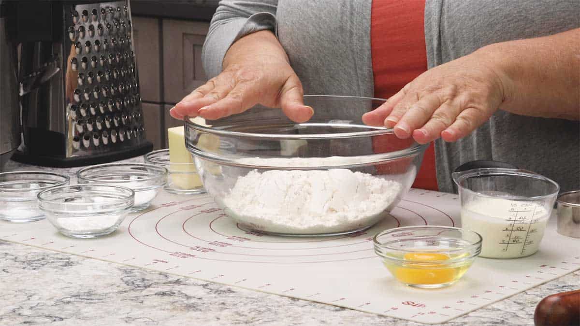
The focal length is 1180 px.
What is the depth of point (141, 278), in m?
1.063
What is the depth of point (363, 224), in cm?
118.3
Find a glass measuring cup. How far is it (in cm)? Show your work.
Position in the image: (506, 208)
Edge pixels: (452, 175), (543, 232)
Apparent size = sqrt((543 - 452)^2 + (232 - 175)^2) = 107 px
Real size ≈ 10.2 cm
Distance = focal length * real size / apparent size = 1180 * 10.2 / 107 = 112.5 cm
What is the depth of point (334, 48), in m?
1.481
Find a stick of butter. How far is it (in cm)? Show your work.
Position in the image: (183, 156)
Edge pixels: (180, 188), (194, 118)
Apparent size = sqrt((194 - 180)^2 + (188 - 118)^2) = 71 px
Real size ≈ 8.3 cm
Distance = focal length * real size / apparent size = 1180 * 8.3 / 71 = 137.9 cm
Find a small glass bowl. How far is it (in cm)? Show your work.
Position in the image: (427, 254)
Edge pixels: (375, 251), (478, 254)
Apparent size = sqrt((478 - 375)^2 + (254 - 251)^2) = 103 px
Real size ≈ 9.0 cm
Distance = focal length * real size / apparent size = 1180 * 9.0 / 103 = 103.1 cm
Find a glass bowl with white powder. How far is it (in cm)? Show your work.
Position in the image: (305, 169)
Edge pixels: (197, 167), (416, 169)
Apparent size = sqrt((416 - 197)^2 + (169 - 167)^2) = 219 px
Real size ≈ 21.8 cm
Distance = focal length * real size / apparent size = 1180 * 21.8 / 219 = 117.5 cm
